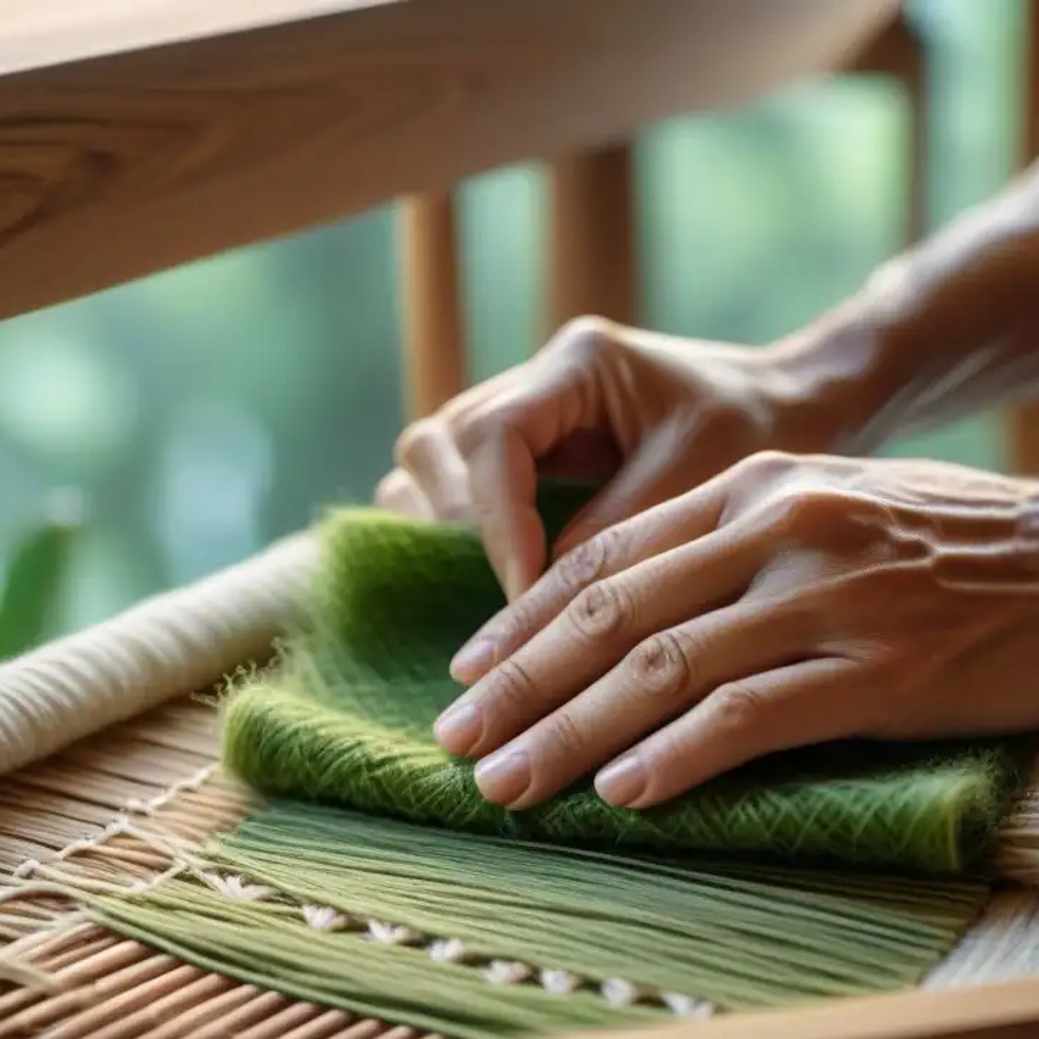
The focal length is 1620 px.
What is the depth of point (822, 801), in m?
0.59
